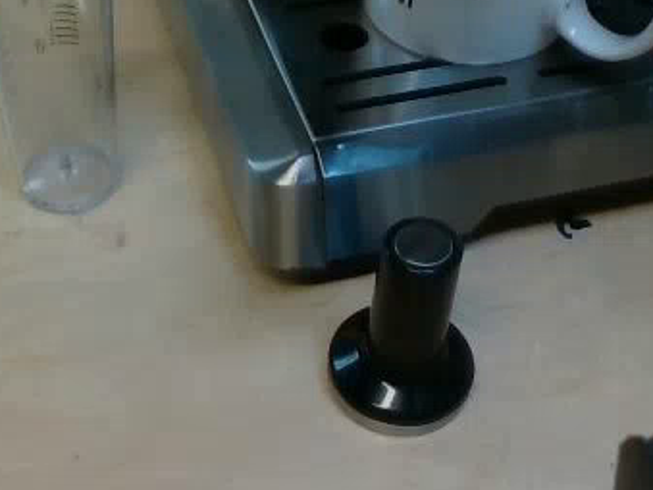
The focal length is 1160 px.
[request] Tell me the distance between the camera and the spot at pixel (521, 191). Answer in cm. Reply in plain English.
[reply] It's about 42.8 cm away.
[request] Kindly provide the distance between the spot at pixel (156, 155) and the spot at pixel (650, 477). Answer in cm. Reply in plain English.
[reply] It's about 37.9 cm.
[request] I need to know which is nearer the camera, the spot at pixel (650, 477) or the spot at pixel (156, 155). Reply in plain English.
[reply] the spot at pixel (650, 477)
